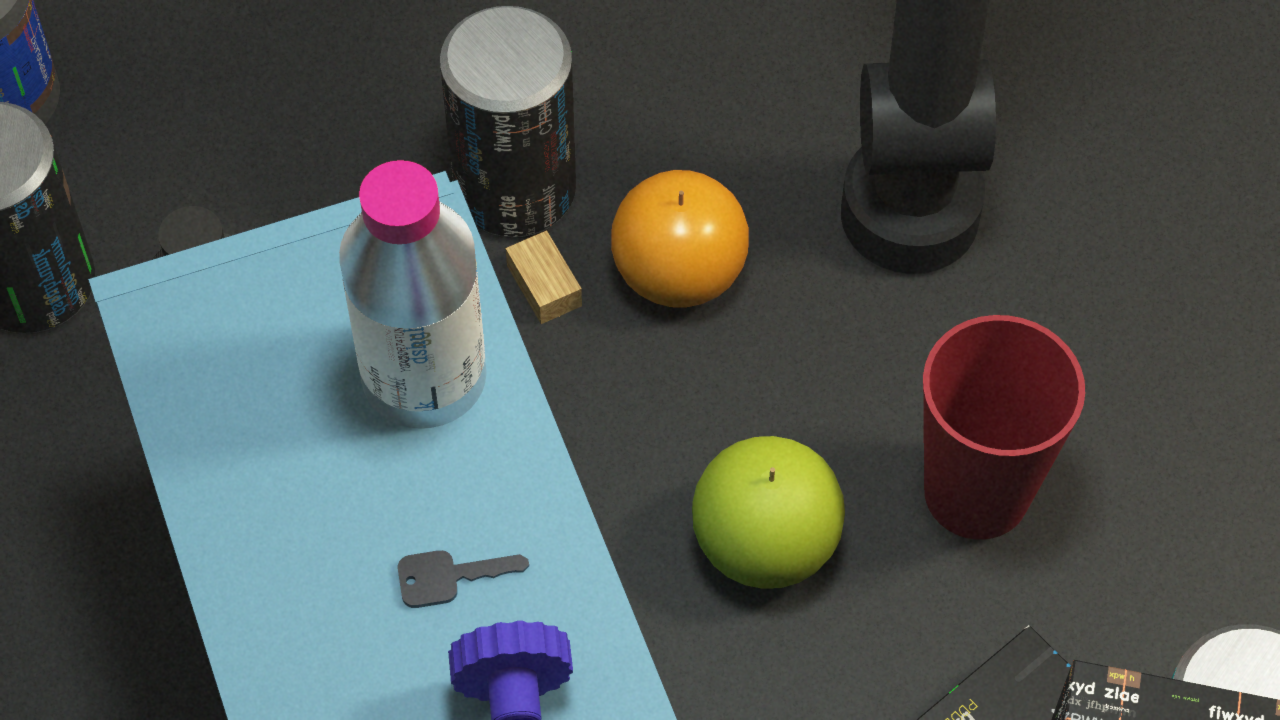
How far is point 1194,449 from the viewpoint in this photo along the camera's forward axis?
1.32 m

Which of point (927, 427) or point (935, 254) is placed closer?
point (927, 427)

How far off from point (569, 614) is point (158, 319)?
0.23 m

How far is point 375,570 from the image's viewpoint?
105.9 cm

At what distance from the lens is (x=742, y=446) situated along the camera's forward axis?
124.8 centimetres

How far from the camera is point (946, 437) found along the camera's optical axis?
1200 mm

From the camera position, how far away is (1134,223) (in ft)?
4.54

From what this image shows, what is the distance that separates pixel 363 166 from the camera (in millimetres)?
1402

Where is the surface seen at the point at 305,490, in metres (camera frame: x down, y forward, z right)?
(0.054, 1.077, -0.140)

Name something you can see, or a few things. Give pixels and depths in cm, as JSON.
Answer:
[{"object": "key", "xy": [446, 575], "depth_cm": 105.4}, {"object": "block", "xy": [544, 277], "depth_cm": 134.6}]

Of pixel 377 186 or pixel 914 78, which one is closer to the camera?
pixel 377 186

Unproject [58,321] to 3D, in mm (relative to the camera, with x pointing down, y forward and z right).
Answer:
(-20, 1343, -303)

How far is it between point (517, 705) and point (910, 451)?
1.250ft

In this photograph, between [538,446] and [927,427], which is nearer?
[538,446]

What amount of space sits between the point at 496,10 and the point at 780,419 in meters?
0.25

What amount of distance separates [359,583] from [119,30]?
0.51 meters

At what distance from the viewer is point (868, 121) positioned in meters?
1.29

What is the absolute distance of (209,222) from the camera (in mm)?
1220
